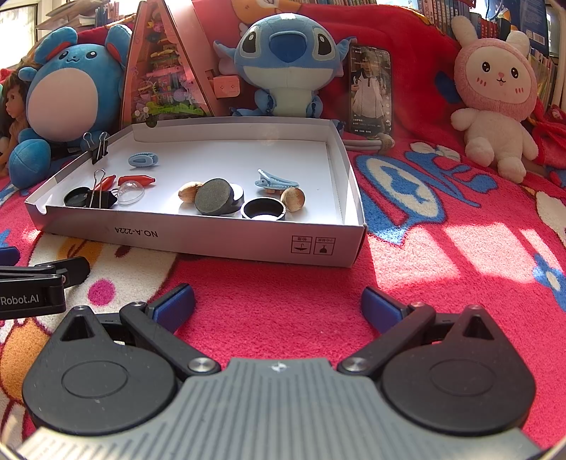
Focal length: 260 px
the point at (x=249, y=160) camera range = 29.4 cm.
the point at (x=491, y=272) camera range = 16.0 cm.
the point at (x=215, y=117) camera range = 33.4 cm.
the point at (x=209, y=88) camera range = 34.2 cm.
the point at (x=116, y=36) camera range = 28.1 cm.
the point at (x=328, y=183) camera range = 25.6 cm.
